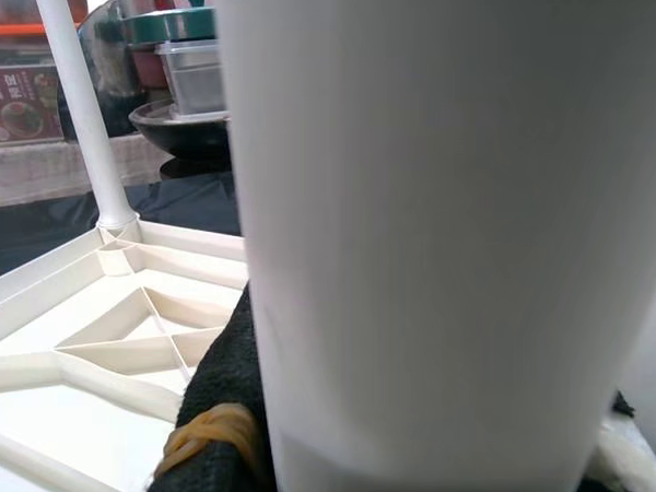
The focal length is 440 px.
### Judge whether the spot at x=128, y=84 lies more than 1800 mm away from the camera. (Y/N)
N

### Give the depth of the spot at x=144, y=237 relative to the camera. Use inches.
20.5 in

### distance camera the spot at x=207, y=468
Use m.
0.064 m

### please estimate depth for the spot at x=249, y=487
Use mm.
67 mm

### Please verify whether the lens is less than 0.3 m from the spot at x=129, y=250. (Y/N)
N

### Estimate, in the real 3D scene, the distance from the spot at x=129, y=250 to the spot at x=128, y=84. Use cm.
68.2 cm

